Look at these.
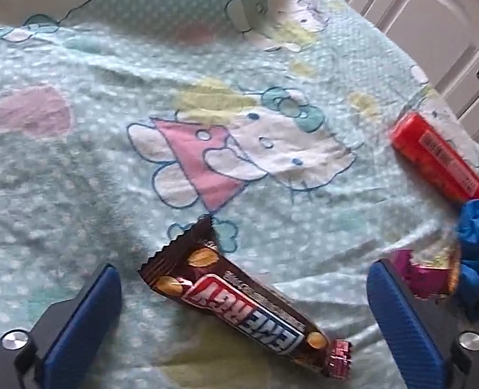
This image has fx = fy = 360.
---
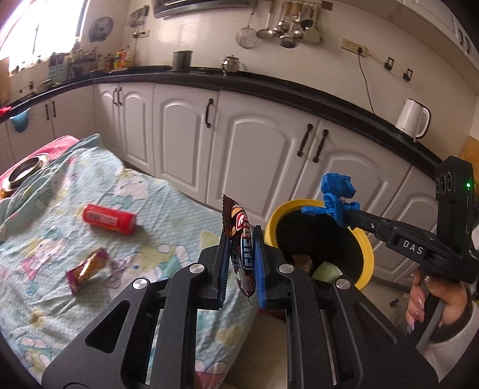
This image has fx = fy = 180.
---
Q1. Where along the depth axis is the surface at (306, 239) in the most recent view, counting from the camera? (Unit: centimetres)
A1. approximately 51.3 cm

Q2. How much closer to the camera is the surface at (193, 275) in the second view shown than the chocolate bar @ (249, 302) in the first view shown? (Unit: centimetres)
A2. 4.0 cm

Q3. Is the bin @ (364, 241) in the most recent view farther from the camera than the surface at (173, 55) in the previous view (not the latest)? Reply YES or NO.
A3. YES

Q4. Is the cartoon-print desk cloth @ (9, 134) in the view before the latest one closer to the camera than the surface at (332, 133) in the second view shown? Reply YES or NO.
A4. YES

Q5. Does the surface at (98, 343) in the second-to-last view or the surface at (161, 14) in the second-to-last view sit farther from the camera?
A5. the surface at (161, 14) in the second-to-last view

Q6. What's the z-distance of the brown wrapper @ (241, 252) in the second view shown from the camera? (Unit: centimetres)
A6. approximately 10.3 cm

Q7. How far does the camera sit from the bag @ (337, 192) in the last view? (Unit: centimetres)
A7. approximately 19.3 cm

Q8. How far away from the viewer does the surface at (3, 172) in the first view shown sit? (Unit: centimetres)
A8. approximately 11.5 cm

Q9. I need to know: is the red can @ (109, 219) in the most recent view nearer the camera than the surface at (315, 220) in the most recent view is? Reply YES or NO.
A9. YES

